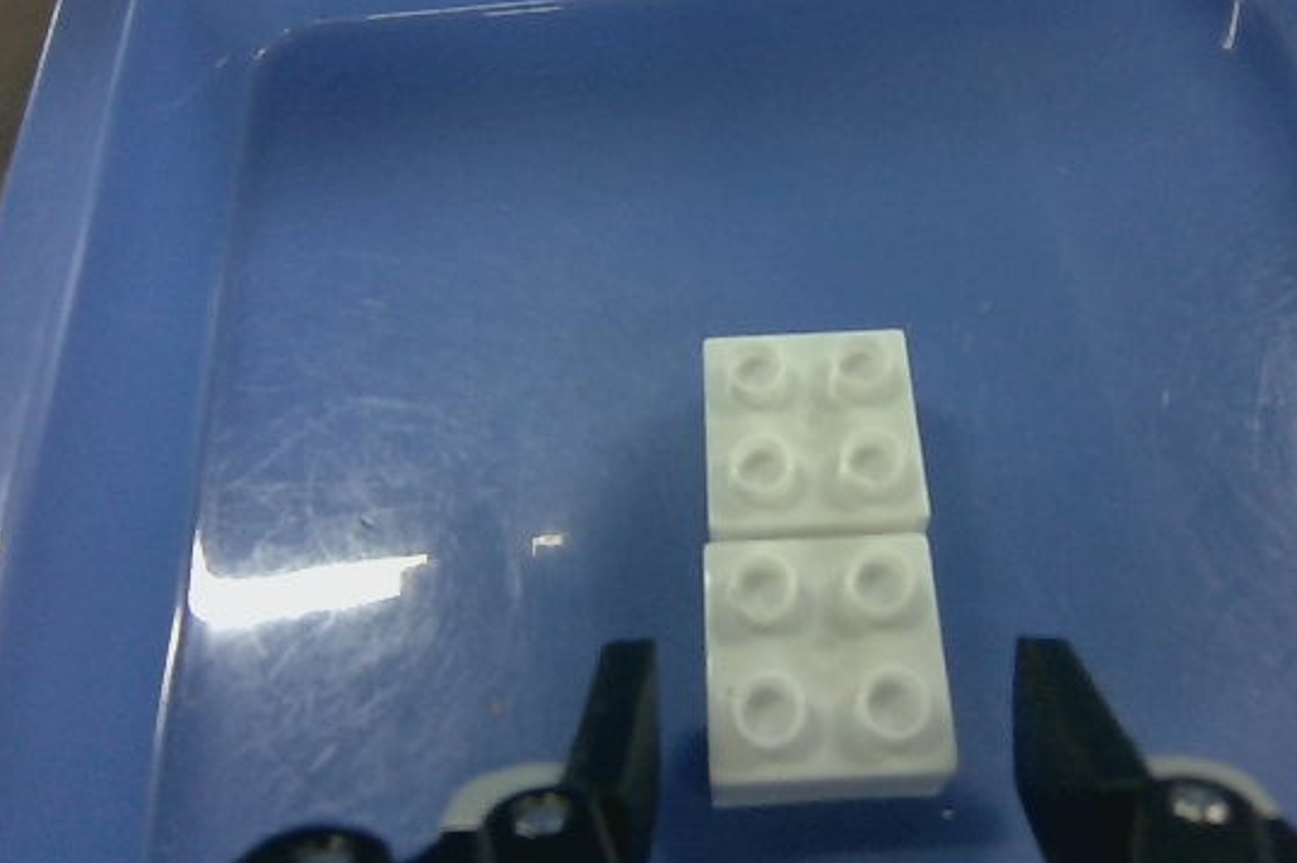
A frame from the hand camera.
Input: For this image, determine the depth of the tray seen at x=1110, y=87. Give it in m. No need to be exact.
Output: It's roughly 0.23 m from the lens.
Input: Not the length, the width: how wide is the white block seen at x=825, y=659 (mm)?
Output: 32 mm wide.
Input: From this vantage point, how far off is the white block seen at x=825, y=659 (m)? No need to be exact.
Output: The white block seen at x=825, y=659 sits about 0.15 m away.
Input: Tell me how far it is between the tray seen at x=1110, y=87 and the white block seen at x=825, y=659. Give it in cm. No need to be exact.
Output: Close to 14 cm.
